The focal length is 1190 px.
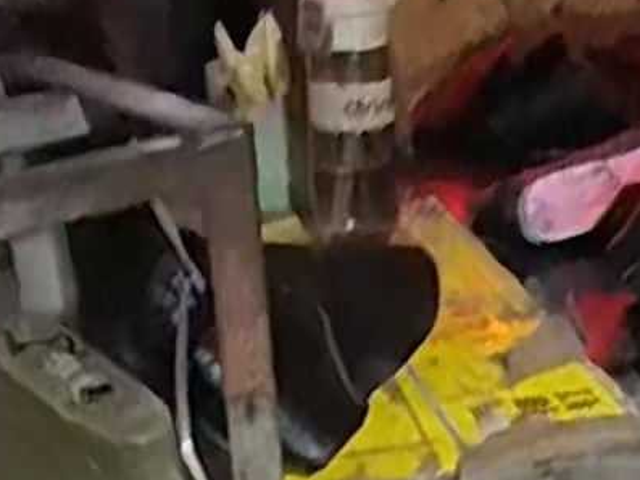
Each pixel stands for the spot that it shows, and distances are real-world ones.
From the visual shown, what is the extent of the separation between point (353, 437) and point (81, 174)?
266mm

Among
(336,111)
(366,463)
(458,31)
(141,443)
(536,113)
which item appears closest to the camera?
(141,443)

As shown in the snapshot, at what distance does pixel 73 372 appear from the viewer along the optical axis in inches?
20.32

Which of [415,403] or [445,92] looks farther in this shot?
[445,92]

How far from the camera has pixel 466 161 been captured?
1.136 m

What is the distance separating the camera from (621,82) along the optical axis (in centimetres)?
108.6

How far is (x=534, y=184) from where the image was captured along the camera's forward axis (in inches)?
40.04

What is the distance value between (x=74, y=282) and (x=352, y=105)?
32.2 centimetres

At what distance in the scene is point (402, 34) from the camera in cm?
102.2

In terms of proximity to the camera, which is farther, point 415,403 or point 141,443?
point 415,403

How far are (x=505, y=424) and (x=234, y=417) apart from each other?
9.20 inches

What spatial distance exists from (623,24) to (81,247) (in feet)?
1.949

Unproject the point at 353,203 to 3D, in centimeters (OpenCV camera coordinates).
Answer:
(2.9, -3.1, 100.1)

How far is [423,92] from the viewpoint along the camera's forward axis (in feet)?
3.435

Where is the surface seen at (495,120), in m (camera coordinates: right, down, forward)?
(0.167, -0.114, 1.125)

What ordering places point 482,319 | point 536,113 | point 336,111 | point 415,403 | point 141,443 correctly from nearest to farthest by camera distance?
point 141,443 → point 415,403 → point 482,319 → point 336,111 → point 536,113

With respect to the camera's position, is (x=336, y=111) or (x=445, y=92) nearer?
(x=336, y=111)

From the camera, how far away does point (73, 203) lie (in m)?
0.455

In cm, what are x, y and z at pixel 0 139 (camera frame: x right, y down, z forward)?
(-14.6, -4.6, 55.7)

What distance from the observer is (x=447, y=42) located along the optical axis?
3.404ft

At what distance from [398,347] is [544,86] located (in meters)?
0.473

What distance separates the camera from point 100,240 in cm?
68.6

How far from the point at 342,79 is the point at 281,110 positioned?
97 mm
